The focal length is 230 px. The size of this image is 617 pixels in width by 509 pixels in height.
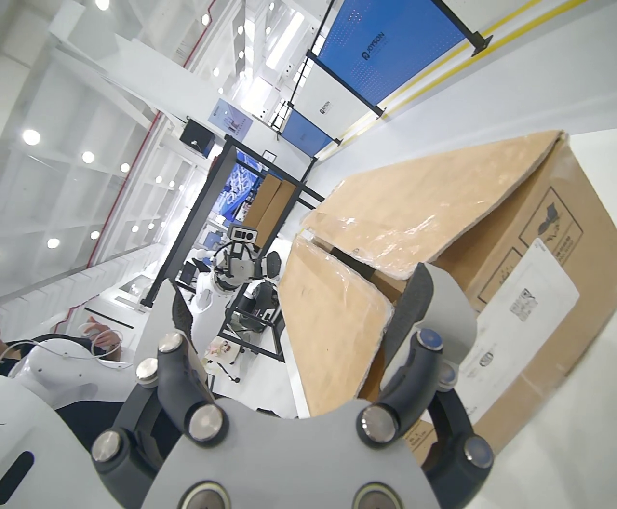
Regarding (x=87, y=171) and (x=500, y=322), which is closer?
(x=500, y=322)

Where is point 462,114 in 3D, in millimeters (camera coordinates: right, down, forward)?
(986, -851, 1436)

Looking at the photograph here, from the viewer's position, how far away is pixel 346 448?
5.4 centimetres

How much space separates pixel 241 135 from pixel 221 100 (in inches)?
23.80

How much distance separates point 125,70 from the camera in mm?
3330

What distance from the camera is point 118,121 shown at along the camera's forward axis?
4.308 m

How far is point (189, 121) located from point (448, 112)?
11.902 ft

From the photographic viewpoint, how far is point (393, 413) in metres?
0.057

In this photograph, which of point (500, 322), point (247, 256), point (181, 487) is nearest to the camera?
point (181, 487)

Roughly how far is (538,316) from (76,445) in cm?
63.7

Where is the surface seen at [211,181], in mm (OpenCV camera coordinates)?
(-385, -266, 930)

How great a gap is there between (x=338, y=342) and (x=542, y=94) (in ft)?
5.103

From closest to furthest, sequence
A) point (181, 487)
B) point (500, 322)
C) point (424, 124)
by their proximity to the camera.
point (181, 487) → point (500, 322) → point (424, 124)

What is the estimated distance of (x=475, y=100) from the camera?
140.2 centimetres

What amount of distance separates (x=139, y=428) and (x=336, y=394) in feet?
0.467

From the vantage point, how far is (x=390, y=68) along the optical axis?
2.176m

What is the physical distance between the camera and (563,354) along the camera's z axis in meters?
0.164

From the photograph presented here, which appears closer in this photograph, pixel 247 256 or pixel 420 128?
pixel 247 256

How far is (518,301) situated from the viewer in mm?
142

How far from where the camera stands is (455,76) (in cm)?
175.6

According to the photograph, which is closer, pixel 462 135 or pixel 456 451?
pixel 456 451

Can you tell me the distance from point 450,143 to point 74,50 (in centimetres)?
524.5

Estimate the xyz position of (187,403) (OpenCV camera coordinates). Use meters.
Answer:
(-0.034, 0.043, 0.063)
